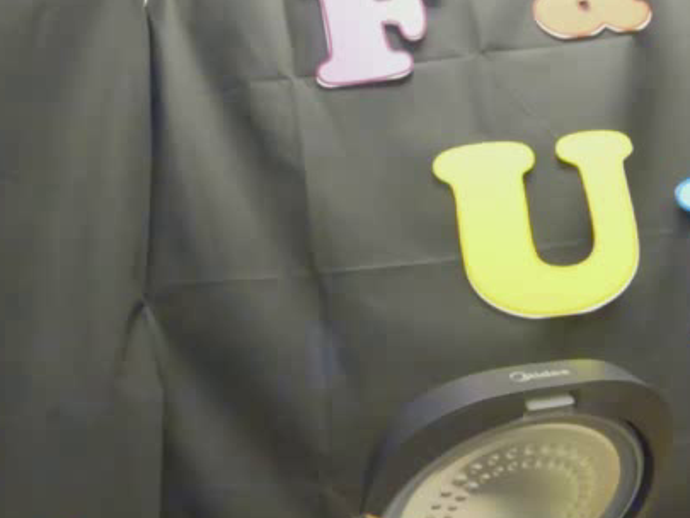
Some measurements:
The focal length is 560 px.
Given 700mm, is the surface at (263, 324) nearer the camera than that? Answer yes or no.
No.
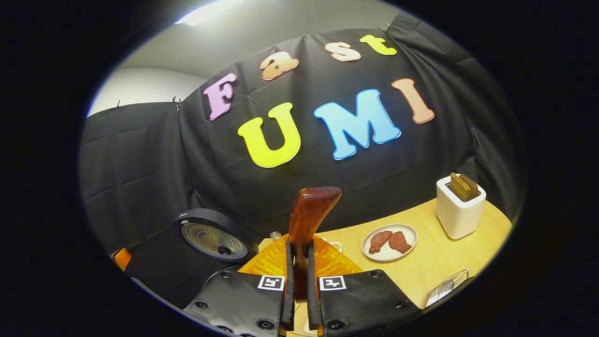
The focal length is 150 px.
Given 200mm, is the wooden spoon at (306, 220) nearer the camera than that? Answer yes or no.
Yes.
